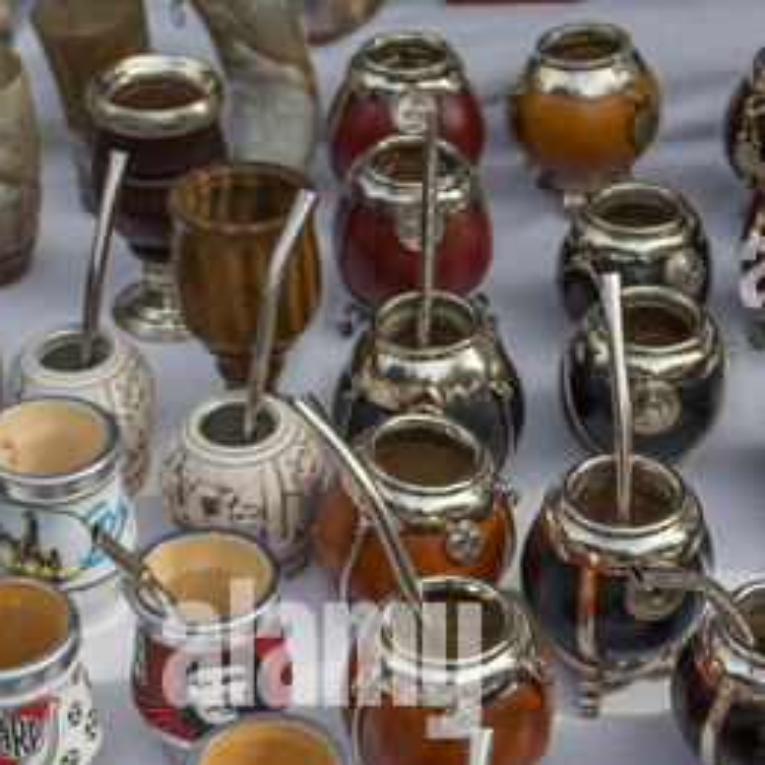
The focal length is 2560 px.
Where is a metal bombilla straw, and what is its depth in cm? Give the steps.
Pixel: (273, 308)
Endpoints: (246, 441), (299, 190)
Apparent span = sqrt((299 - 246)^2 + (441 - 190)^2) = 257 px
True span ≈ 11.8 cm
Depth = focal length * true span / apparent span = 2560 * 11.8 / 257 = 117.5 cm
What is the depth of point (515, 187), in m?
1.483
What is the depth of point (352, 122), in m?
1.389
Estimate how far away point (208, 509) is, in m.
1.183
